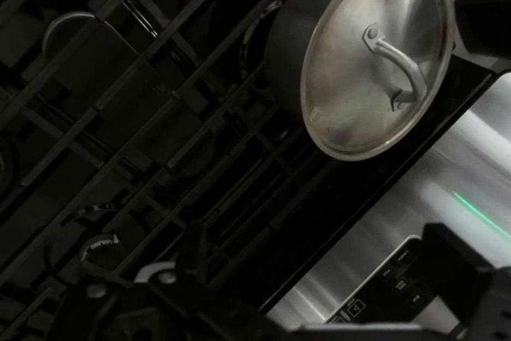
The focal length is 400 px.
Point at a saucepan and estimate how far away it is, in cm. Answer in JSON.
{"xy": [360, 44], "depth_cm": 35.9}
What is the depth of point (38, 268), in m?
0.45
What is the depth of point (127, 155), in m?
0.43
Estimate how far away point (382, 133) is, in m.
0.43
